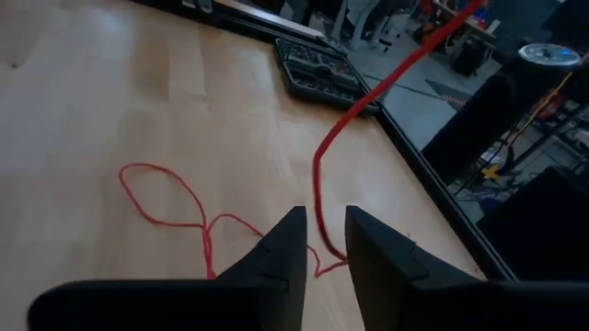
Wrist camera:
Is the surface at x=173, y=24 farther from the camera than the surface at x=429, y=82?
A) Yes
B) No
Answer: B)
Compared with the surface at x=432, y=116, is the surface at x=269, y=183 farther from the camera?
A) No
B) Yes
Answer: A)
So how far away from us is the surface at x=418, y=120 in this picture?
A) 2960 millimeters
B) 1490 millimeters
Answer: A)
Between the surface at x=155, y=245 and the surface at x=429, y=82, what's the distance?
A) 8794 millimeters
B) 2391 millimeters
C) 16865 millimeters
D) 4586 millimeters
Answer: D)
